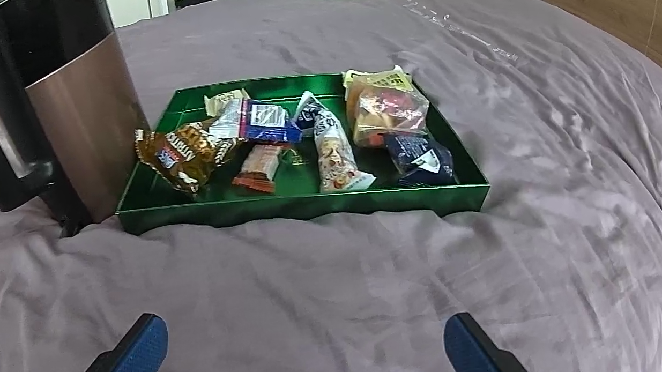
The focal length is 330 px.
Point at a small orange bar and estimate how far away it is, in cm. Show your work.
Pixel: (259, 169)
Edge pixels: (244, 161), (276, 170)
Size in pixels = √((276 − 244)² + (170 − 161)²) = 33 px
Actual size ≈ 3.0 cm
Distance from the camera = focal length × actual size / size in pixels = 330 × 3.0 / 33 = 30.0 cm
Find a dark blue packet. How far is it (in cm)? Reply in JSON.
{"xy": [419, 158], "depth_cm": 26.1}
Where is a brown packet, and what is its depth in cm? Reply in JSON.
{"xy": [179, 153], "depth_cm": 26.7}
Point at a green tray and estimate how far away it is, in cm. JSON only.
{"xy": [305, 212], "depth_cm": 24.4}
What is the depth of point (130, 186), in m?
0.250
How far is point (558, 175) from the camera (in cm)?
27.2
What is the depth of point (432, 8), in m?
0.745
